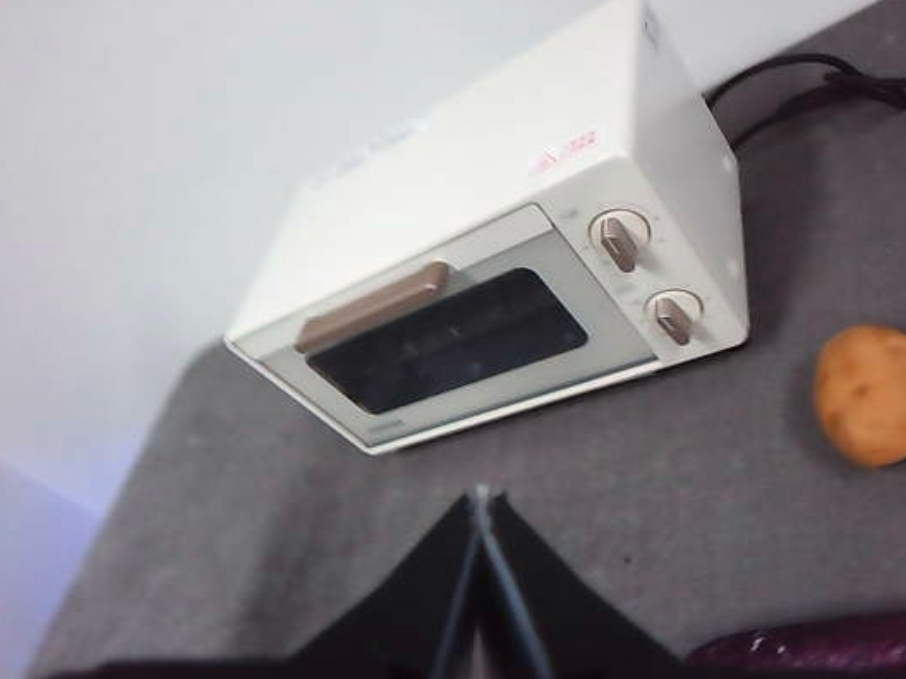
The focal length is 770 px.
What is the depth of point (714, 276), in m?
0.500
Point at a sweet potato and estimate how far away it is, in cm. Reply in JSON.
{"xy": [879, 398], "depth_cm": 42.1}
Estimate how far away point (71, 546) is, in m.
1.610
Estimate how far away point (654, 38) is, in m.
0.546
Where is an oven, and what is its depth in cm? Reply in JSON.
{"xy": [500, 270], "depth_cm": 51.4}
